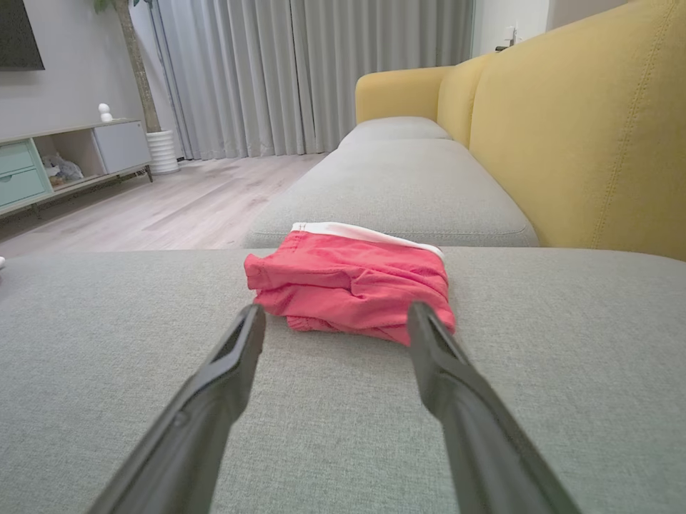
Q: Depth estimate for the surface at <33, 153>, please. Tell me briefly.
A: 1.94 meters.
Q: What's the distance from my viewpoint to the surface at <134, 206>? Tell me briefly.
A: Approximately 2.28 meters.
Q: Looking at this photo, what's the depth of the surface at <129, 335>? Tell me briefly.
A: I'd say 0.30 meters.
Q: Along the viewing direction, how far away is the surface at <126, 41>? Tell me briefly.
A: Looks like 2.92 meters.
